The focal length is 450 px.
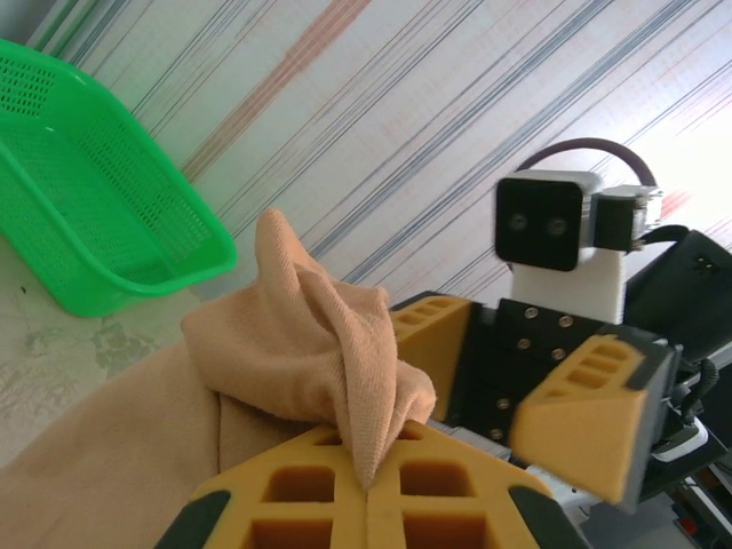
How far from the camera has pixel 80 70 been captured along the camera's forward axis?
63.1 centimetres

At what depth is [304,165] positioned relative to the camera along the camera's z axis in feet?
2.244

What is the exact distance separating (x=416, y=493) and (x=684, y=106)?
0.764m

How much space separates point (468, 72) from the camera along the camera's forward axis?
0.630m

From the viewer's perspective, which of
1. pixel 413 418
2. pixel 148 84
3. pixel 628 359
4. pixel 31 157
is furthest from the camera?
pixel 148 84

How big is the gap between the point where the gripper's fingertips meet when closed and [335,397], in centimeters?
1.8

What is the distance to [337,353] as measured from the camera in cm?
8.6

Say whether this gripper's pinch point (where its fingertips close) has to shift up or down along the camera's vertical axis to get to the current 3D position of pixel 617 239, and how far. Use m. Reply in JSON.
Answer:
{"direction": "up", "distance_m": 0.048}

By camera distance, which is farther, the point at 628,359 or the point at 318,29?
the point at 318,29

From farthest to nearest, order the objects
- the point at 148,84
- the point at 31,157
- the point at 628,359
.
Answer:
the point at 148,84, the point at 31,157, the point at 628,359

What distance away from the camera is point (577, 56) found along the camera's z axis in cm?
61.6

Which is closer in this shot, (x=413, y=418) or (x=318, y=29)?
(x=413, y=418)

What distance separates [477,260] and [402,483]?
0.673m

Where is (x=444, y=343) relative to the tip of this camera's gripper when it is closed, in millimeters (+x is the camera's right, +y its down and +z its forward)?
(36, -2, 106)

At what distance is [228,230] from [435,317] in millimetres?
592

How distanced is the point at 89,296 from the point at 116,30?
0.420 meters

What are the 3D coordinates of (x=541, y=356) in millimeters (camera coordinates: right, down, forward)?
(81, 38, 201)

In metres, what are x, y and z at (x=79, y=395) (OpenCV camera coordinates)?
(-0.273, 0.120, 0.427)

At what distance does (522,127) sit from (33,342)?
2.158 ft

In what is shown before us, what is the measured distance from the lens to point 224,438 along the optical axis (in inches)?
4.03

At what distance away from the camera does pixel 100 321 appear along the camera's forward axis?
50.3 centimetres

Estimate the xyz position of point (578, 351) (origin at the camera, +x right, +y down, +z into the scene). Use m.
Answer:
(0.077, 0.028, 0.157)

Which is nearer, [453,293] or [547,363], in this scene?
[547,363]

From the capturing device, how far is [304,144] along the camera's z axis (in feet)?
2.213

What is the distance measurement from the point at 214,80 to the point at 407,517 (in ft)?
2.319

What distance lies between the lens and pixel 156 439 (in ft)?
0.352

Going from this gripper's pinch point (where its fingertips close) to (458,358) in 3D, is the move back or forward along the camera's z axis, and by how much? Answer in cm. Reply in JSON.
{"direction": "forward", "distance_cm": 12.1}
